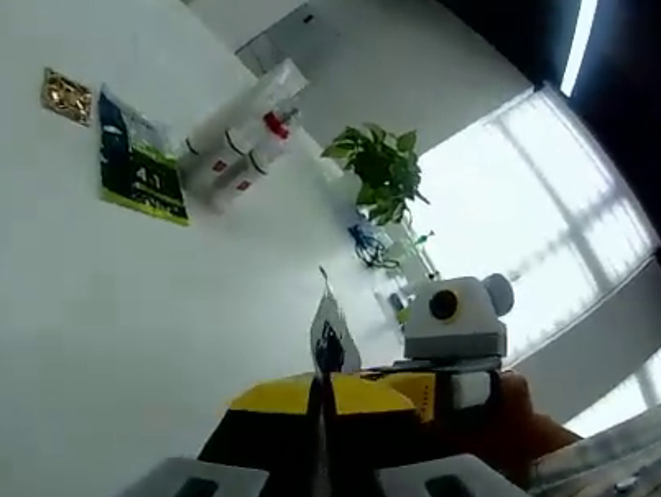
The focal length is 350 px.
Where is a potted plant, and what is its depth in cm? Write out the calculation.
Pixel: (383, 160)
Edge pixels: (359, 129), (408, 201)
Apparent span = sqrt((408 - 359)^2 + (201 - 129)^2) = 87 px
True span ≈ 31.8 cm
Depth = focal length * true span / apparent span = 350 * 31.8 / 87 = 127.9 cm
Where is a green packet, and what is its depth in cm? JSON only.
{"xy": [138, 168], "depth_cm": 31.8}
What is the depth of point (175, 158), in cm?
39.0
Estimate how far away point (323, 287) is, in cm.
62.5
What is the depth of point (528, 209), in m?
2.278
